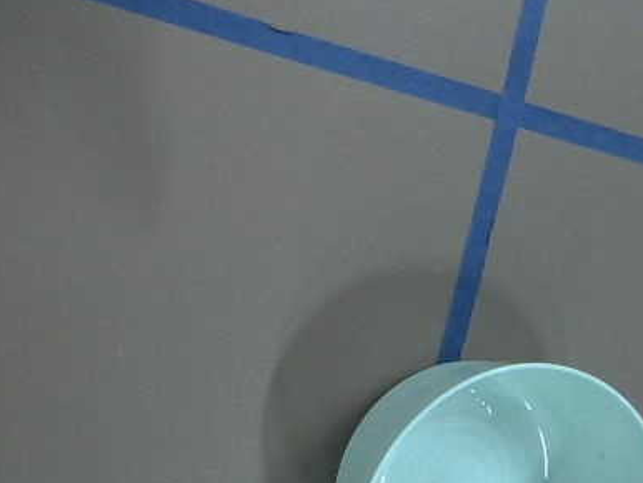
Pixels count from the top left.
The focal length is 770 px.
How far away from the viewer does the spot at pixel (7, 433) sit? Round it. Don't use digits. Twenty-five centimetres
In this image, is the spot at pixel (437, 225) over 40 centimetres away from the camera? Nope
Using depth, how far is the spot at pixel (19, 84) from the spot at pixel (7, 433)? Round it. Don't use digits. Eleven centimetres
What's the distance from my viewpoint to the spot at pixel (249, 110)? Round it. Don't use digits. Twenty-six centimetres
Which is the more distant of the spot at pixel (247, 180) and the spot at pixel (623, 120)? The spot at pixel (623, 120)
